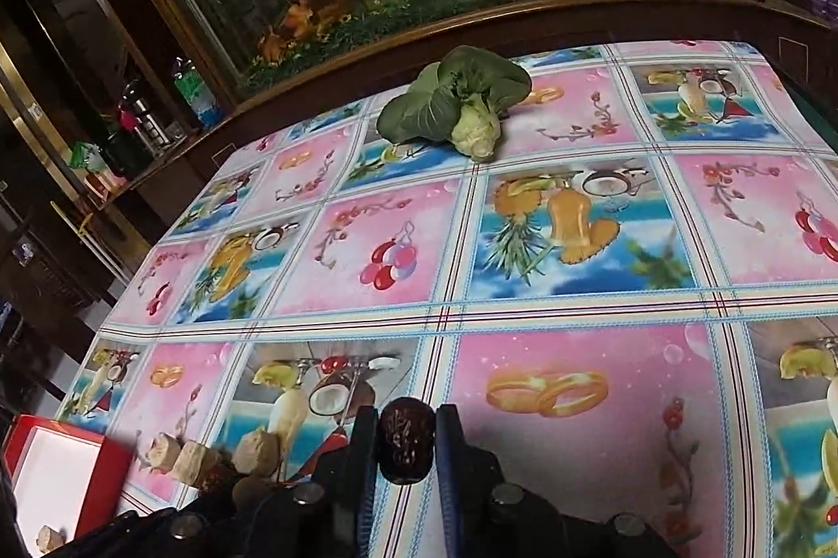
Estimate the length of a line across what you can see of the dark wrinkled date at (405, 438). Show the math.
True size ≈ 2.8 cm
Edge pixels: (402, 486), (409, 396)
Apparent size = √((409 - 402)² + (486 - 396)²) = 90 px
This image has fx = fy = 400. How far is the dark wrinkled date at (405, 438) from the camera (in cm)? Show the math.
Distance from the camera = focal length · true size / apparent size = 400 · 2.8 / 90 = 12.4 cm
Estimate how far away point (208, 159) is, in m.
1.28
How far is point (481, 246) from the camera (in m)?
0.23
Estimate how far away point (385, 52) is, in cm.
95.8
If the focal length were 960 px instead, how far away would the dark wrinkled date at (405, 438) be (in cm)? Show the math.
Distance from the camera = focal length · true size / apparent size = 960 · 2.8 / 90 = 29.9 cm
